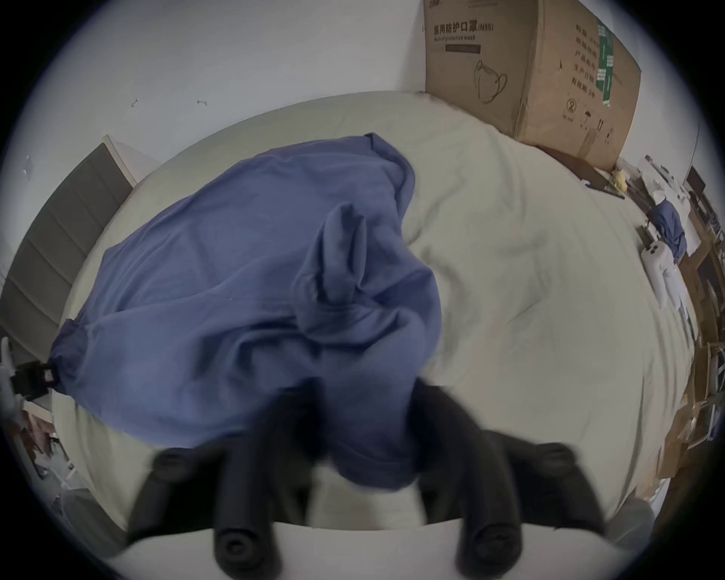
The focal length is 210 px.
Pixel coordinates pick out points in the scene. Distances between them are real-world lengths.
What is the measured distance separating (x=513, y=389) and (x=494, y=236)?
125mm

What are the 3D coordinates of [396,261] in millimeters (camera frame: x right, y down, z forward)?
(21, -18, 130)

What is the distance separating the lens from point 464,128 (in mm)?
317

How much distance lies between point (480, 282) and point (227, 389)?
0.611 feet

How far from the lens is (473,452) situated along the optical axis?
4.8 cm

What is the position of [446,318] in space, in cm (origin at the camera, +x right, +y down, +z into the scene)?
(5.4, 1.8, 13.0)

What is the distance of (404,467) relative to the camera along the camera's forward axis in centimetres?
7.4

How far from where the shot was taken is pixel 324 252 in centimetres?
12.3

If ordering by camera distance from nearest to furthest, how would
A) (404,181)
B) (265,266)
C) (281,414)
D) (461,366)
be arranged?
(281,414) < (461,366) < (265,266) < (404,181)

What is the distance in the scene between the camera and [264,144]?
336mm

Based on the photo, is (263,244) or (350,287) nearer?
(350,287)

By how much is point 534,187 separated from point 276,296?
32.3 centimetres

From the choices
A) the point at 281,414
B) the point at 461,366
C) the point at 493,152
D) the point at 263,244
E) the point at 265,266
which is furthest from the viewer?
the point at 493,152

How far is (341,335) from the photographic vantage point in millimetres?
108

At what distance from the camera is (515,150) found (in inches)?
10.48

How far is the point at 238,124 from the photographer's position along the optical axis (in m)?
0.579

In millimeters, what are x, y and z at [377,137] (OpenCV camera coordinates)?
(19, -197, 232)

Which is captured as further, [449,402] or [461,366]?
[461,366]

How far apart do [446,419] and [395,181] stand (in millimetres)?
196

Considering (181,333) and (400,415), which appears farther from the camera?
(181,333)

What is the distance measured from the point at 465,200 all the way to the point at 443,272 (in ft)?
0.317

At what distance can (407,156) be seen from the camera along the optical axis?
242 millimetres

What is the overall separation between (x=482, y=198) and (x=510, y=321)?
0.441 ft
